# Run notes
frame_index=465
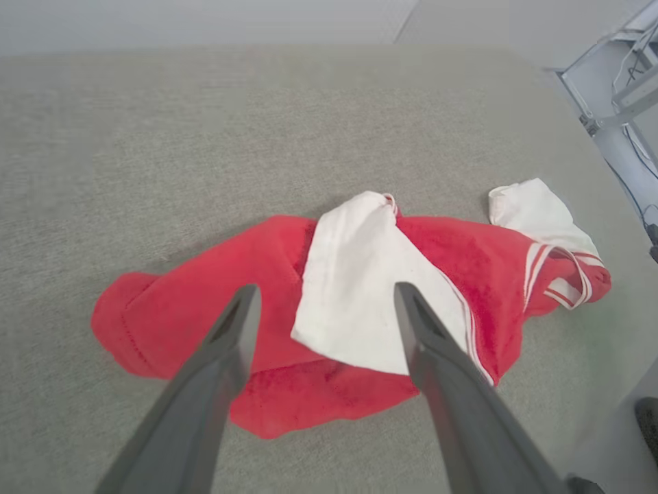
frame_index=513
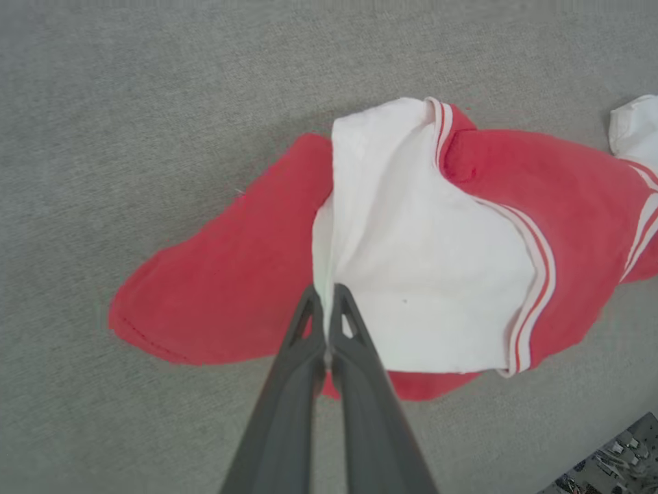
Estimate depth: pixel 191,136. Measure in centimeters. 18.4 cm
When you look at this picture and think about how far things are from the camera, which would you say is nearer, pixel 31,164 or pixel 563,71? pixel 31,164
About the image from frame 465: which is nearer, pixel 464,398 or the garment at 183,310 pixel 464,398
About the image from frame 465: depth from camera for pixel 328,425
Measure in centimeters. 22.5 cm
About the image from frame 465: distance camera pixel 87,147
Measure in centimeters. 23.1 cm
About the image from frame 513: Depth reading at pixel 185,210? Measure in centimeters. 18.2 cm
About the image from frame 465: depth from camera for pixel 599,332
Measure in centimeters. 36.2 cm
